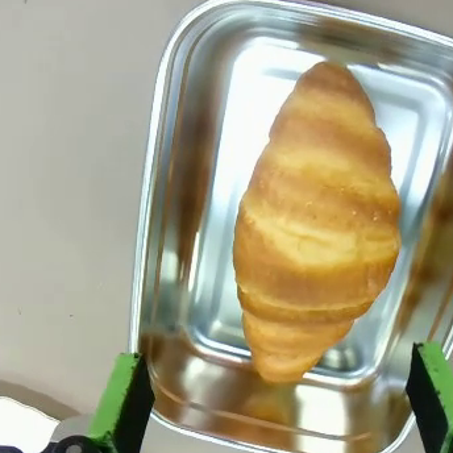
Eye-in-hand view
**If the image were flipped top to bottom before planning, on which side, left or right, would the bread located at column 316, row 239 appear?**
right

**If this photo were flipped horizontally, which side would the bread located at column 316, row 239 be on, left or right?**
left

